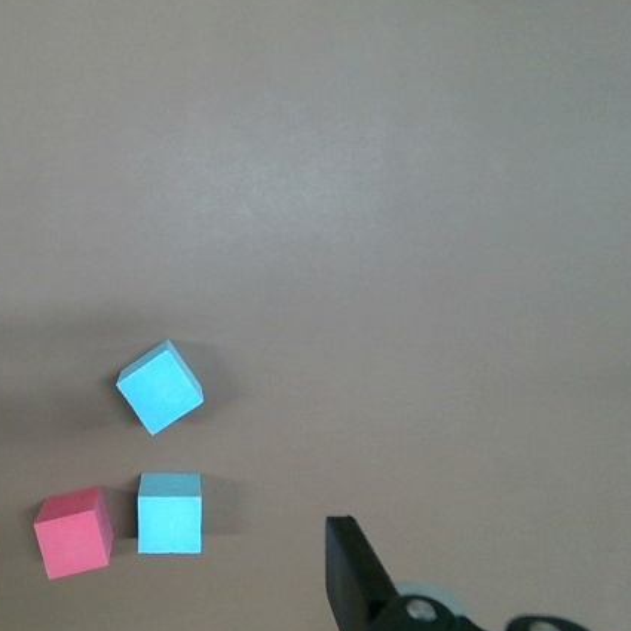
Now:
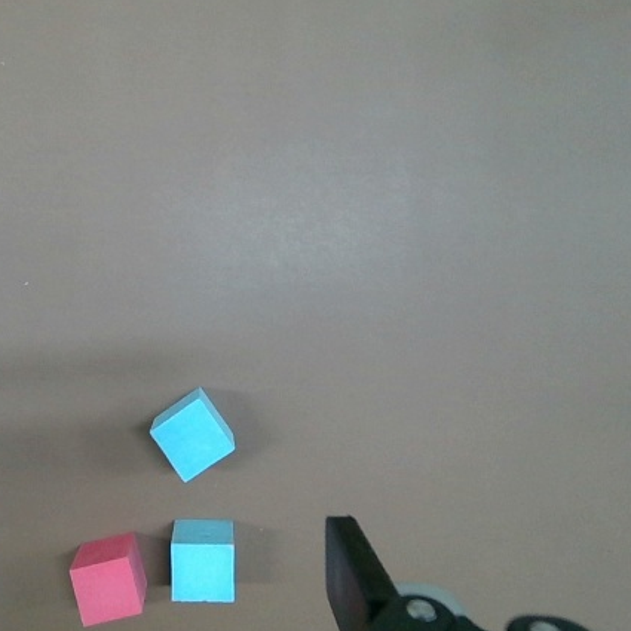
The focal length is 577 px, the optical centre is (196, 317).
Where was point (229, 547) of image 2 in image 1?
[196, 499]
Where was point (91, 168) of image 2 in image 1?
[54, 107]
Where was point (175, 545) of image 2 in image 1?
[142, 498]
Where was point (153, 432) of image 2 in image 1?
[120, 385]
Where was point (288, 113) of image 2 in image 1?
[263, 54]
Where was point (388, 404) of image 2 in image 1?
[357, 357]
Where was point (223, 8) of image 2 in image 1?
out of view
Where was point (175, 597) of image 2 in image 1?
[142, 549]
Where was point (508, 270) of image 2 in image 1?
[481, 224]
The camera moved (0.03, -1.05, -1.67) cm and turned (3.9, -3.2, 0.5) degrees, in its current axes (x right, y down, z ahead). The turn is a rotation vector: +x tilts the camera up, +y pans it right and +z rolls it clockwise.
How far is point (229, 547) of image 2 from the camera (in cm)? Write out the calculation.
In image 1: (196, 499)
Lens distortion: small
With the camera's turn undone = (196, 499) rotated by (-3.9, 3.2, -0.5) degrees = (230, 543)
Parallax in y = 543 - 547 = -4 px, too small to triangulate
Depth: about 55.6 cm
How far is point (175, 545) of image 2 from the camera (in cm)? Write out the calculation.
In image 1: (142, 498)
Lens distortion: small
With the camera's turn undone = (142, 498) rotated by (-3.9, 3.2, -0.5) degrees = (175, 542)
Parallax in y = 542 - 545 = -3 px, too small to triangulate
Depth: about 55.8 cm
